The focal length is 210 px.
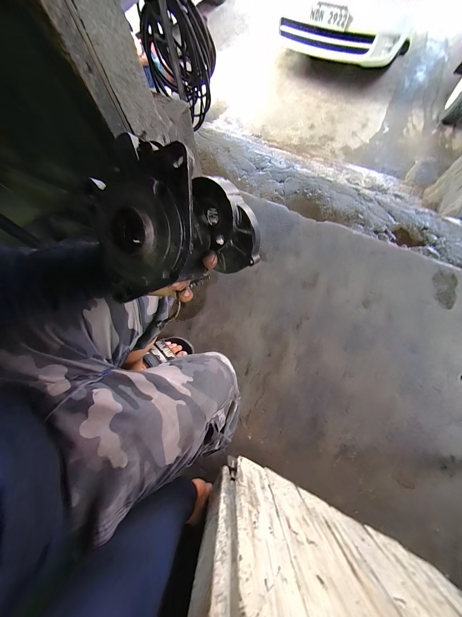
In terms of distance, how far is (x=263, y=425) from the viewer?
2.127 ft

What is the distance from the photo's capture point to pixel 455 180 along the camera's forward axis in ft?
4.446

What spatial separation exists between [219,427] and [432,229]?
1.410m

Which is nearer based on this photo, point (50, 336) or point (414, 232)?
point (50, 336)

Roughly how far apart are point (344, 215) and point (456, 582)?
1.317 meters

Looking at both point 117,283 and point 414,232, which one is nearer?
point 117,283

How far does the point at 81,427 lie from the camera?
0.312 meters

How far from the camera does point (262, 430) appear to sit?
644mm

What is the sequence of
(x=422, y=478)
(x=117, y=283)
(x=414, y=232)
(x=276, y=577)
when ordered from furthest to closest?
(x=414, y=232) > (x=422, y=478) > (x=276, y=577) > (x=117, y=283)

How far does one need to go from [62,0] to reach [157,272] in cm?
50.5

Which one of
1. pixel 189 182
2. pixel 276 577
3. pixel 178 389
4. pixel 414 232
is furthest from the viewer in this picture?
pixel 414 232

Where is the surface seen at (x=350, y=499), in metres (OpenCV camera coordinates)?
(0.329, 0.527, 0.586)

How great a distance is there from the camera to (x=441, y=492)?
1.891 ft

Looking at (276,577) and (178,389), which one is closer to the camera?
(276,577)

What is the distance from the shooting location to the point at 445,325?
0.715 m

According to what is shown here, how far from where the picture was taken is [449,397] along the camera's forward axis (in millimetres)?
648

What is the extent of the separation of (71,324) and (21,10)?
0.504 meters

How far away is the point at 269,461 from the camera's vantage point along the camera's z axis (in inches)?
24.43

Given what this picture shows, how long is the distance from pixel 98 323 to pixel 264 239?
0.657m

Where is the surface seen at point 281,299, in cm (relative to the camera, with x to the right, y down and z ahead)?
(18.0, -3.3, 75.9)

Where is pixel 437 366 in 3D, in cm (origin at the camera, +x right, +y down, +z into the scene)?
(66.2, 18.3, 67.6)

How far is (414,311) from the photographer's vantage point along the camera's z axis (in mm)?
731

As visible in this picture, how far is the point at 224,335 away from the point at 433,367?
67.9 cm
